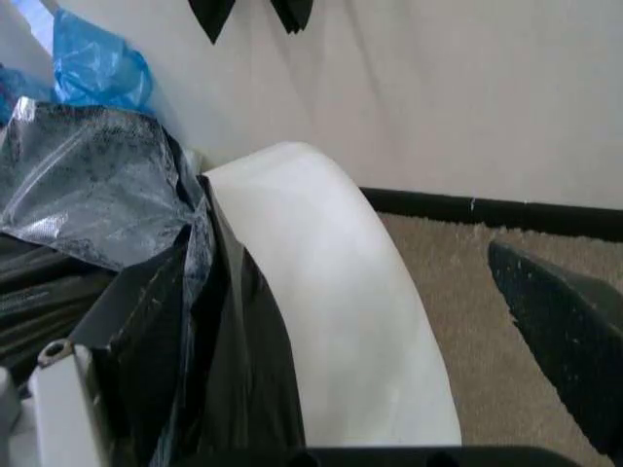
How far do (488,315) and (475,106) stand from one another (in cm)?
24.9

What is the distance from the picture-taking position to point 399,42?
1.355 ft

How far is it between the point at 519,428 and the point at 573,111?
12.50 inches

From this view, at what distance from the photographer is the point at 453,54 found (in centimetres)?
39.4

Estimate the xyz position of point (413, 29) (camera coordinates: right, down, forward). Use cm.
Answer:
(13.0, -19.5, 39.5)

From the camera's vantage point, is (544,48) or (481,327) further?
(481,327)

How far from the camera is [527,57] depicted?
14.26 inches

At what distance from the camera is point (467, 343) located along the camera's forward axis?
504 millimetres

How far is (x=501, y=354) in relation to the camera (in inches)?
18.84

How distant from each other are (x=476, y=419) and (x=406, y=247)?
0.807 feet

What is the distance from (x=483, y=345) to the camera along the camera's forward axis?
49.4cm

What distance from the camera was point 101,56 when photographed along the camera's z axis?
63.3 centimetres

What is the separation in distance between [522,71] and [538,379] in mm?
317

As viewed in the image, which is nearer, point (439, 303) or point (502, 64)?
point (502, 64)

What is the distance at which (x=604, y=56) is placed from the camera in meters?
0.332

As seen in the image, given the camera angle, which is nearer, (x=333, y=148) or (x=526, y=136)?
(x=526, y=136)

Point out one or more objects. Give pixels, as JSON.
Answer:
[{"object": "trash bin", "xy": [331, 292]}]

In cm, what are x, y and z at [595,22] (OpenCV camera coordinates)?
(28.7, -16.2, 31.7)
